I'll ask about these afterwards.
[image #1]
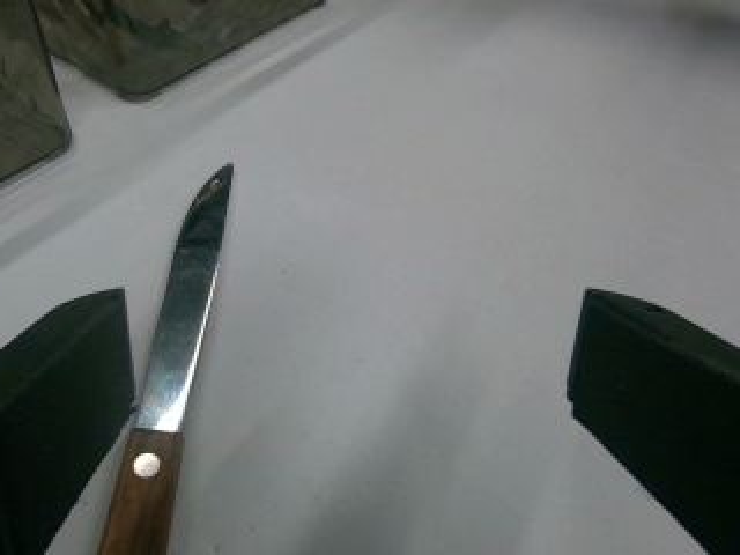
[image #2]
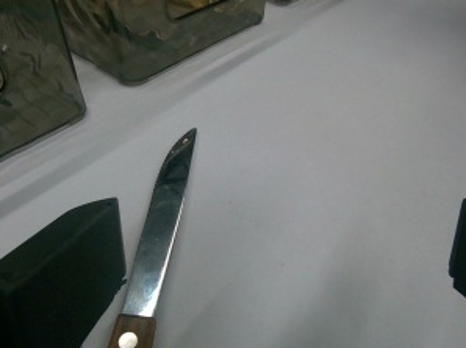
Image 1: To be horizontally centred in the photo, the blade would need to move right.
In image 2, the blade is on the left.
